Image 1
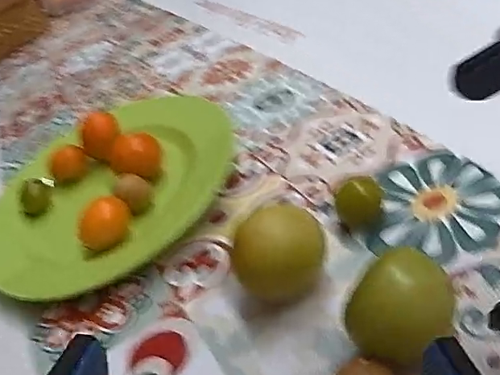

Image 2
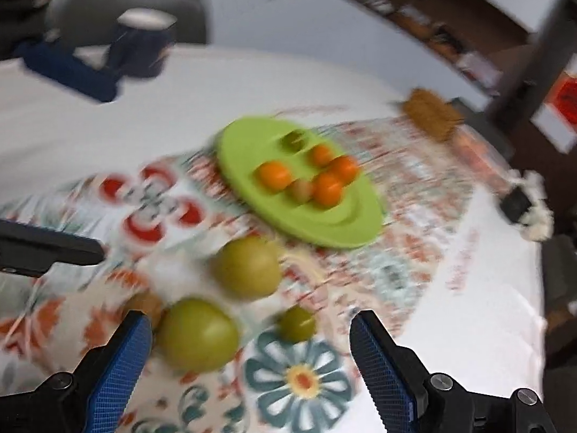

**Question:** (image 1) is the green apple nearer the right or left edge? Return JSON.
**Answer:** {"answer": "right"}

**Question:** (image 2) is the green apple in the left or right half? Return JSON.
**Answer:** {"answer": "left"}

